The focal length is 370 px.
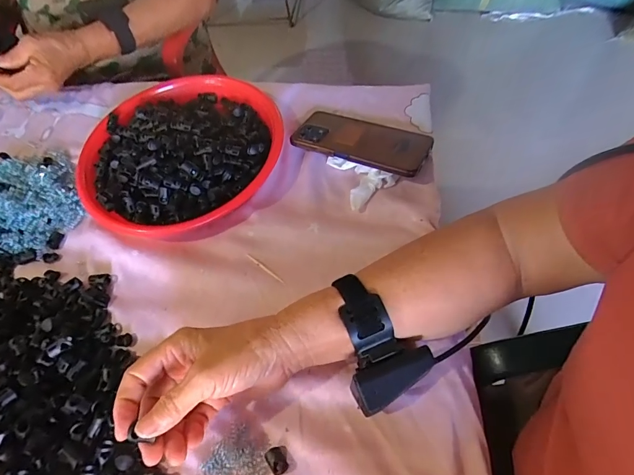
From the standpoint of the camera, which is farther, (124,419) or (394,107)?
(394,107)

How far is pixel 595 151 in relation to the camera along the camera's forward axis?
163.4 cm

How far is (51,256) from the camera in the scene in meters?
0.420

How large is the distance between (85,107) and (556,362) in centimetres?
67.9

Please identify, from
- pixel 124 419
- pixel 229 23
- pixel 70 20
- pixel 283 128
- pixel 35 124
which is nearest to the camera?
pixel 124 419

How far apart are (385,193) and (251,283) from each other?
18.0 centimetres

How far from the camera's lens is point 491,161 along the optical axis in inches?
70.14

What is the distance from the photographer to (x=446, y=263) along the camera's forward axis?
303 millimetres

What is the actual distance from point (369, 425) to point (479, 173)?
175.0cm

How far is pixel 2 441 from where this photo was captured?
285mm

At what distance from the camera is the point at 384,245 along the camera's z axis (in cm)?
38.7

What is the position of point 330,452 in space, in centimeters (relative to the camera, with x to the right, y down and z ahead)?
(1.1, 17.4, 29.7)

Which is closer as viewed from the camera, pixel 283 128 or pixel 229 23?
pixel 283 128

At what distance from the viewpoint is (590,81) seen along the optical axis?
1.466 m

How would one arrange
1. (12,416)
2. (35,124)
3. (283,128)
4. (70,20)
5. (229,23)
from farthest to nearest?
(229,23)
(70,20)
(35,124)
(283,128)
(12,416)

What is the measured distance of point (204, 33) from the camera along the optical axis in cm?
79.7

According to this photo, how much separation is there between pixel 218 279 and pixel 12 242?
25.6 centimetres

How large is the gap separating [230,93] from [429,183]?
30.1 cm

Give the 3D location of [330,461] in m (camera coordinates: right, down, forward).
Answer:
(0.011, 0.180, 0.294)

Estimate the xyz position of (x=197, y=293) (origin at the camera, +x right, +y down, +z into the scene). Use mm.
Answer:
(-123, 58, 377)

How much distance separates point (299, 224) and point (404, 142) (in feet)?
0.534

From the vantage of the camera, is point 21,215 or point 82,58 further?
point 82,58

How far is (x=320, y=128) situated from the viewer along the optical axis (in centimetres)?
46.3
